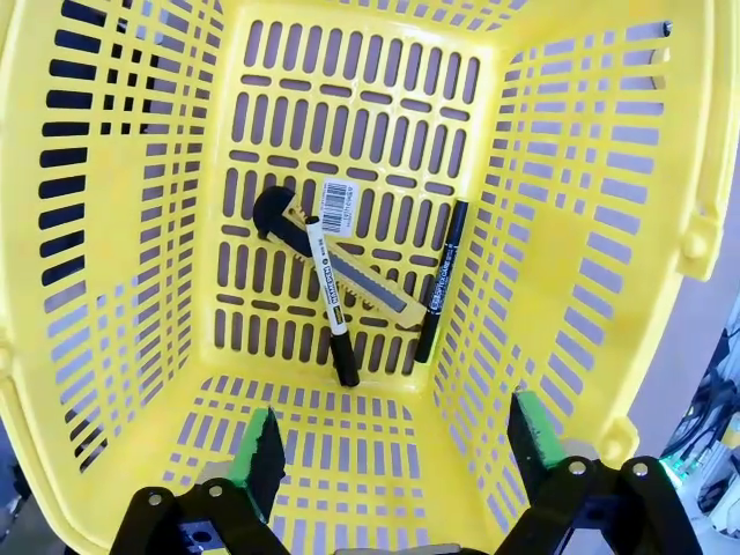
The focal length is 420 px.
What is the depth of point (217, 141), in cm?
26.6
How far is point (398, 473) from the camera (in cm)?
25.8
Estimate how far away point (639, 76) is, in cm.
13.2
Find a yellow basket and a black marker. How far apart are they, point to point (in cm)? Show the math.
Yellow basket: at (582, 126), depth ≈ 17.3 cm
Black marker: at (435, 303), depth ≈ 30.8 cm
Offset in the image plane ≈ 10.5 cm
Depth offset = 30.8 - 17.3 = 13.5 cm
Total distance = sqrt(offset in the image plane^2 + depth offset^2) = sqrt(10.5^2 + 13.5^2) = 17.1 cm
